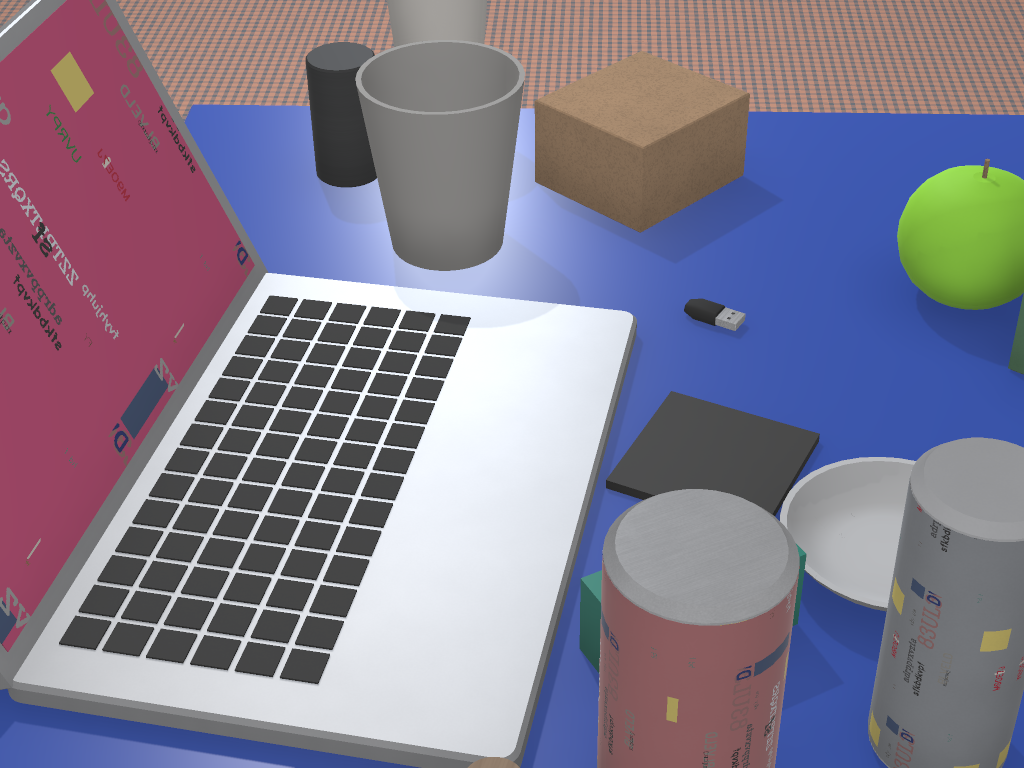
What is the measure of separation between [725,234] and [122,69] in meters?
0.351

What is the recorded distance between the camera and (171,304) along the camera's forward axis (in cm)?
79.9

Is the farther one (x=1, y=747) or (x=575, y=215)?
(x=575, y=215)

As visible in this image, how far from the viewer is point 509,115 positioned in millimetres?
860

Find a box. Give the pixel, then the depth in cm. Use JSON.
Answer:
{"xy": [640, 139], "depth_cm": 91.2}

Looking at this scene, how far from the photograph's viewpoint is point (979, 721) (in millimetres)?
583

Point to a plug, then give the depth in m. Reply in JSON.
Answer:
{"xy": [714, 314], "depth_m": 0.855}

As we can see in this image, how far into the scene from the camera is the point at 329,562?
0.699m

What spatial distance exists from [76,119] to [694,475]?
1.097 ft

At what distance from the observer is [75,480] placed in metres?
0.706

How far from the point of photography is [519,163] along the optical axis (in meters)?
1.008

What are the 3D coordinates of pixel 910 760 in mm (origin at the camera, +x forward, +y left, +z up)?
(603, -149, -141)

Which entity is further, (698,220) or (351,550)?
(698,220)

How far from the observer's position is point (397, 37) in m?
0.986

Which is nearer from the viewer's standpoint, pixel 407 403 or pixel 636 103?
pixel 407 403

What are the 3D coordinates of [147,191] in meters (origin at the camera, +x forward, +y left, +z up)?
(0.800, 0.180, 0.095)

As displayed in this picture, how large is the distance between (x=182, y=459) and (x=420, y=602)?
150 millimetres

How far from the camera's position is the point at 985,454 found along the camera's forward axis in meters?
0.560

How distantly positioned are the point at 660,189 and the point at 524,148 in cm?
12.5
